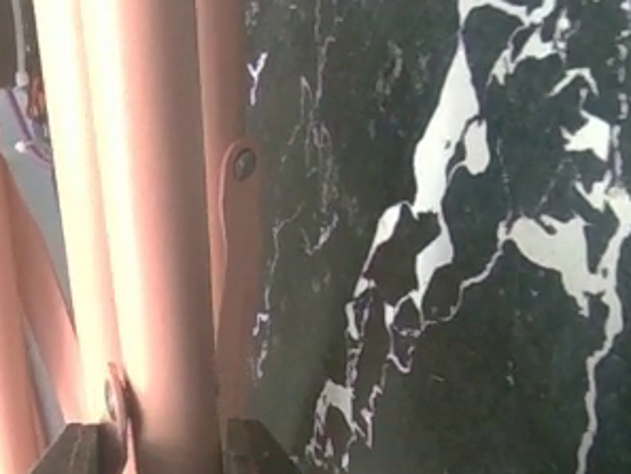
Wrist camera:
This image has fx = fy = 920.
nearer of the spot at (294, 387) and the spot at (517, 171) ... spot at (517, 171)
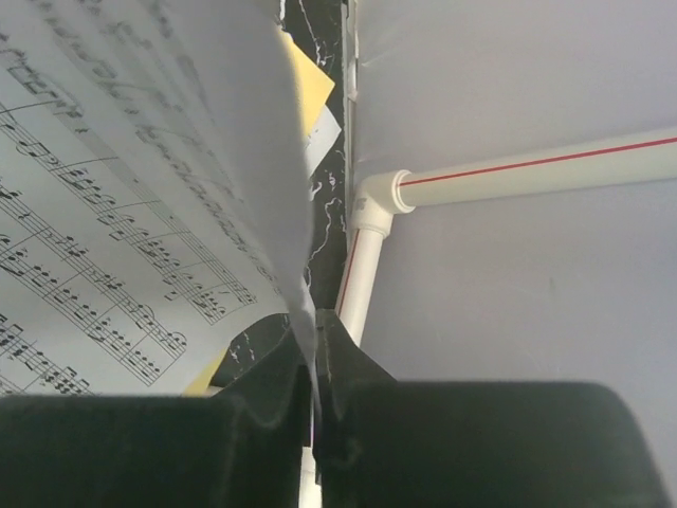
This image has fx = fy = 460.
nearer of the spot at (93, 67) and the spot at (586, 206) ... spot at (93, 67)
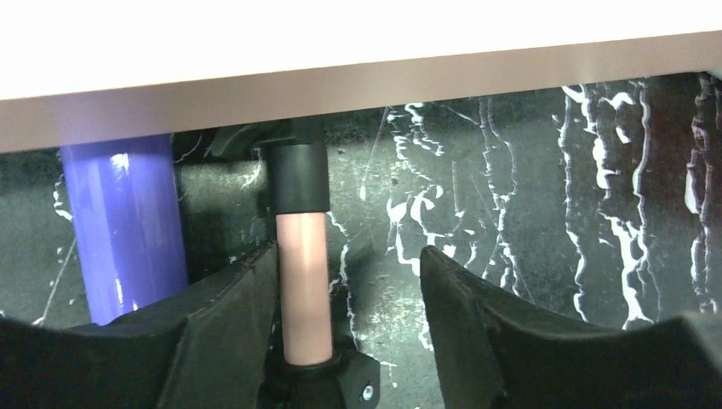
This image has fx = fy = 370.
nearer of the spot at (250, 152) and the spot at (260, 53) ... spot at (260, 53)
